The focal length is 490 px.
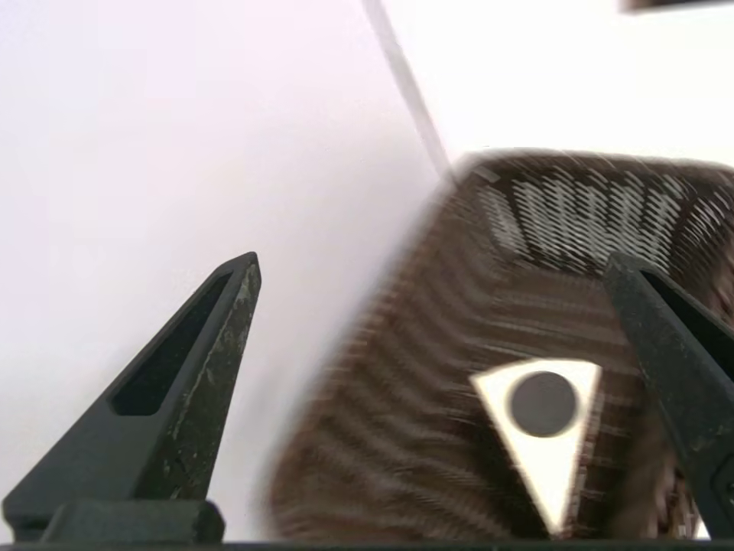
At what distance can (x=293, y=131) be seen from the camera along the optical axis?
39.0 cm

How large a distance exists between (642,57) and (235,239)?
44.4 centimetres

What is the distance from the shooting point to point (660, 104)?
442 mm

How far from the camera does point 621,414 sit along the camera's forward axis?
30.5 cm

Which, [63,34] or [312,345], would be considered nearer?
[63,34]

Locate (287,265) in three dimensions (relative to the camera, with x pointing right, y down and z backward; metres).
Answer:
(-0.063, -0.008, -0.398)

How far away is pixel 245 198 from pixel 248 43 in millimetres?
110

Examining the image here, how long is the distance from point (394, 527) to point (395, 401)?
0.083 metres

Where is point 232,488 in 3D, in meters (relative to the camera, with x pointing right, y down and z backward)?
(-0.099, 0.157, -0.368)

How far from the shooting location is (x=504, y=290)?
422 mm

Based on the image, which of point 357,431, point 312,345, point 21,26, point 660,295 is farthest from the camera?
point 312,345

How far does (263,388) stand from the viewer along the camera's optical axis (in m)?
0.385

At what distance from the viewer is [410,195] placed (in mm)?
489

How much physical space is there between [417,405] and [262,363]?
123 millimetres

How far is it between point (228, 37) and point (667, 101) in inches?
15.22

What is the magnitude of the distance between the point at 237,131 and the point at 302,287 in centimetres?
13.0

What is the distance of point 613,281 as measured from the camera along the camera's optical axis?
11.9 centimetres

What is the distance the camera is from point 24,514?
6.3cm

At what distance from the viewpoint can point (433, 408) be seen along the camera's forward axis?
1.221 ft

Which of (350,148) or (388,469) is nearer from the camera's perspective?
(388,469)

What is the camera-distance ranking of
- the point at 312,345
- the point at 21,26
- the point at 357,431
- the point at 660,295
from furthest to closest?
the point at 312,345 → the point at 357,431 → the point at 21,26 → the point at 660,295

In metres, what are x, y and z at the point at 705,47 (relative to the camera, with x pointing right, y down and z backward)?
(0.334, -0.224, -0.467)
